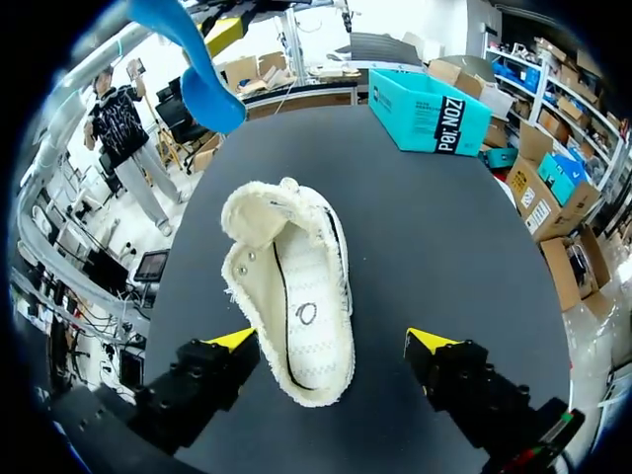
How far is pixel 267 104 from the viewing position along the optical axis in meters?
1.054

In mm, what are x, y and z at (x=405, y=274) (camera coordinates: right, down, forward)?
(95, 28, 246)

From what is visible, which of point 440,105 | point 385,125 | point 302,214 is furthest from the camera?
point 385,125

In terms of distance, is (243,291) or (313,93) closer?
(243,291)

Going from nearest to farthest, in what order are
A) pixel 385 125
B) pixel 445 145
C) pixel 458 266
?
pixel 458 266 → pixel 445 145 → pixel 385 125

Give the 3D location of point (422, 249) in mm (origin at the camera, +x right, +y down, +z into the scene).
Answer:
(126, -3, 263)

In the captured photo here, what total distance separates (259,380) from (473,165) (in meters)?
0.576

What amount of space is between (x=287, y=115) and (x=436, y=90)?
501 millimetres

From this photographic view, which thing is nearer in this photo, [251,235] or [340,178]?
[251,235]

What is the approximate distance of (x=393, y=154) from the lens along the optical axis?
0.392 m

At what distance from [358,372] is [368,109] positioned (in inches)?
28.07

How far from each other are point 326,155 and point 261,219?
1.003 ft

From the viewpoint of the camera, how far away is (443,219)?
28.8cm

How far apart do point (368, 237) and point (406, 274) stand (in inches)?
2.83

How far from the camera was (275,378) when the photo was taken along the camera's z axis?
0.627 ft

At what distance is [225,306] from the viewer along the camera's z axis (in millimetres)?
240

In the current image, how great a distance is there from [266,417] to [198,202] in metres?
0.400

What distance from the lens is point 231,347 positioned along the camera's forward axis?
0.256ft

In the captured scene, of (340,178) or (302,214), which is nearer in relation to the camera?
(302,214)

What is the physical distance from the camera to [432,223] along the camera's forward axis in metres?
0.285

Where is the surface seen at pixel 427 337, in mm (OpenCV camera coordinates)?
(48, 42, 87)

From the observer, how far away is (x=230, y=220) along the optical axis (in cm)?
14.2

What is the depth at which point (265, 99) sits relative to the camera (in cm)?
100.5
